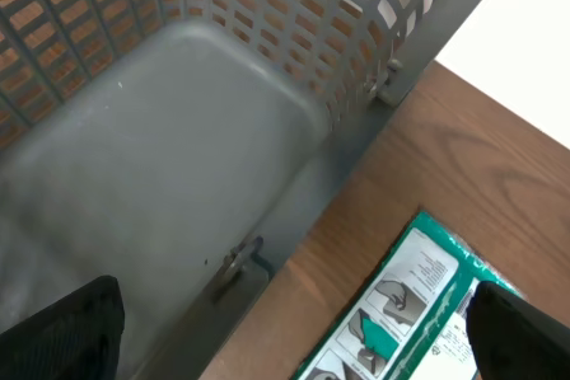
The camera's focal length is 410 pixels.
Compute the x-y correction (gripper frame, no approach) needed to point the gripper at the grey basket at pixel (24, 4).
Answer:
21 cm to the left, then 4 cm up
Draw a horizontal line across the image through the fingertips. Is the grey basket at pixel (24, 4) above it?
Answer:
Yes
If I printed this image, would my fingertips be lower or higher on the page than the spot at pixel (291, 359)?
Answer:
Higher
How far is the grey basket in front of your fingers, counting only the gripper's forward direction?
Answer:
About 26 cm
